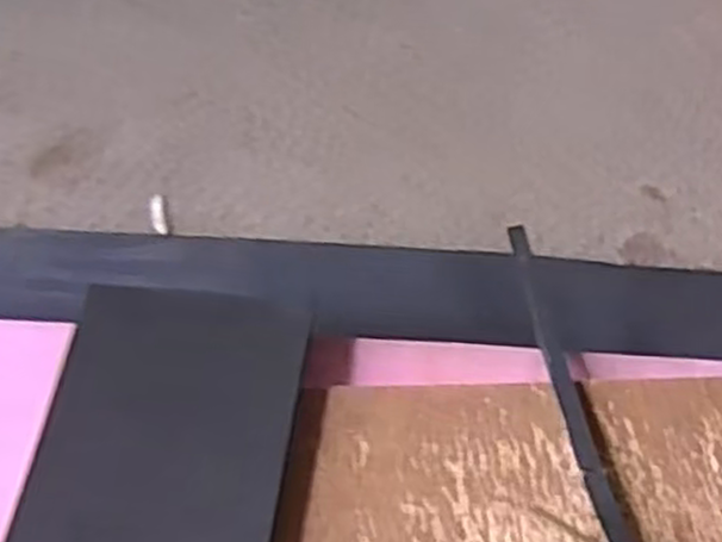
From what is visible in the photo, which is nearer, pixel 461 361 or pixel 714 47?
pixel 461 361

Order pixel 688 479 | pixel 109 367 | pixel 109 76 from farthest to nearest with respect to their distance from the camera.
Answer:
1. pixel 109 76
2. pixel 109 367
3. pixel 688 479

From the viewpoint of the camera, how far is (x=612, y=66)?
2.599ft

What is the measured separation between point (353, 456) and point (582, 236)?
27.0cm

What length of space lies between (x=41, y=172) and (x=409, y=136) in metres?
0.322

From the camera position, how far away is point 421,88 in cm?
81.4

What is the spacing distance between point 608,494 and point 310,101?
44.7cm

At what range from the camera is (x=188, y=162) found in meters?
0.803

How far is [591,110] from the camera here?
2.533 feet

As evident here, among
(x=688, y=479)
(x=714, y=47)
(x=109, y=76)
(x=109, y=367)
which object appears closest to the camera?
(x=688, y=479)

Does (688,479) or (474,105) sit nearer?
(688,479)

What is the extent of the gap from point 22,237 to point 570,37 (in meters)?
0.503

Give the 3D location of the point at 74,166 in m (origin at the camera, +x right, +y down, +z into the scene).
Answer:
(-0.247, -0.092, 0.820)

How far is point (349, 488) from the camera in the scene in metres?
0.549

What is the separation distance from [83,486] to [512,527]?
0.812 feet

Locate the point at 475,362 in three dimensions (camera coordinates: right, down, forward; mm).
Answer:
(73, 58, 584)

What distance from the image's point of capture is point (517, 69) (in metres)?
0.810

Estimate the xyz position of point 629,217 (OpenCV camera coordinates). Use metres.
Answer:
(0.212, -0.042, 0.712)

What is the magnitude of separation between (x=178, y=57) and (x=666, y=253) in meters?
0.476

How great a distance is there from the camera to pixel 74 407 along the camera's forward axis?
1.890 ft

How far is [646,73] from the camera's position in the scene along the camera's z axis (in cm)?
78.1

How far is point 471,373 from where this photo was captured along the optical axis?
1.900 ft

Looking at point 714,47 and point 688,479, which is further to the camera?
point 714,47
